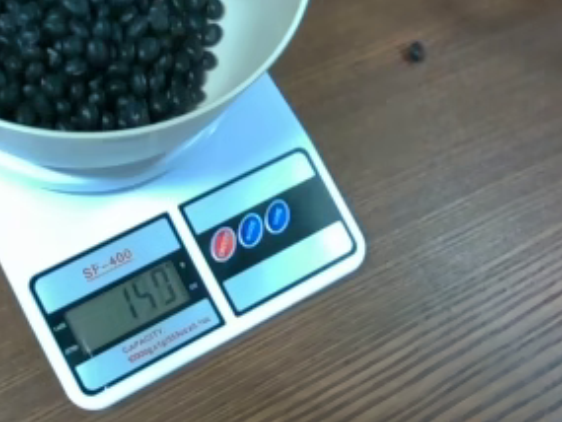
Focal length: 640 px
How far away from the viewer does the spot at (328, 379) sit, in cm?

The camera is 30 cm from the spot at (328, 379).

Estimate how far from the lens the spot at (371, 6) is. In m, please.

I'd estimate 0.38 m.

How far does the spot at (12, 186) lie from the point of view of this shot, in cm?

Its depth is about 26 cm.

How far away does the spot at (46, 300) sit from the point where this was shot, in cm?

Roughly 25 cm.

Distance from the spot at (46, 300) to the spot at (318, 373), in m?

0.13 m

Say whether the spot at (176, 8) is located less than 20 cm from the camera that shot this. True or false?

False.

